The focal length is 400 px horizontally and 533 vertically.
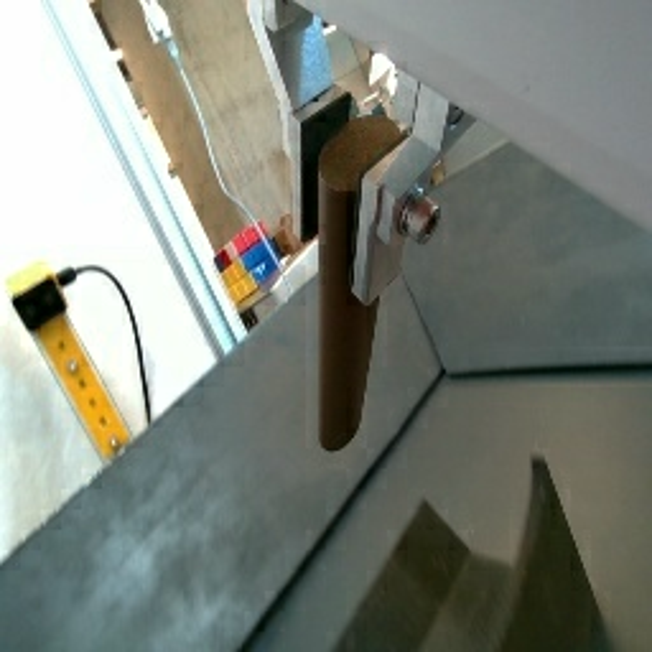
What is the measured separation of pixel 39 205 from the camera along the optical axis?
0.479 m

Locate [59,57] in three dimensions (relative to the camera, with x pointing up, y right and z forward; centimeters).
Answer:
(26.1, -33.2, 50.6)

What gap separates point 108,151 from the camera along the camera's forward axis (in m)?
0.520

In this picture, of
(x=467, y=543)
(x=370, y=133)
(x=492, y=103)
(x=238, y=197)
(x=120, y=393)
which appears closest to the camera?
(x=492, y=103)

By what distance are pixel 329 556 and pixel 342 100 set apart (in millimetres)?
317

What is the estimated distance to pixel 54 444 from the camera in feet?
1.534

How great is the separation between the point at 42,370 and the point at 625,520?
1.849 feet

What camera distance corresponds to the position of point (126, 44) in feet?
10.251

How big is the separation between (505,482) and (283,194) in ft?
9.957

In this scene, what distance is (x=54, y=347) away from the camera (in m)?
0.445

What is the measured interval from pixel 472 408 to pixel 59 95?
56.8cm

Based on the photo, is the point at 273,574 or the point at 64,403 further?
the point at 64,403

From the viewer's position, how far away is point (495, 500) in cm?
30.1

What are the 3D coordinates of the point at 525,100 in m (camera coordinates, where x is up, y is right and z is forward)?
(0.027, 0.033, 0.062)

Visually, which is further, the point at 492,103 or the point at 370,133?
the point at 370,133

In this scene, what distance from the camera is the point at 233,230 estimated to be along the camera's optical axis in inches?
114.03

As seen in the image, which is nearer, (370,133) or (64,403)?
(370,133)

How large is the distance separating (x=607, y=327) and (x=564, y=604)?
211 millimetres

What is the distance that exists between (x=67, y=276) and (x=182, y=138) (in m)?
2.830

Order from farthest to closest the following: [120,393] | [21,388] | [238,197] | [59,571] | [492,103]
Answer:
[238,197]
[120,393]
[21,388]
[59,571]
[492,103]

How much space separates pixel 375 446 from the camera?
431 millimetres

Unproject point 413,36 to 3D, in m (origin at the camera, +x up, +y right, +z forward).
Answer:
(0.040, 0.017, 0.072)

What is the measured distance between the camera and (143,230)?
1.747ft
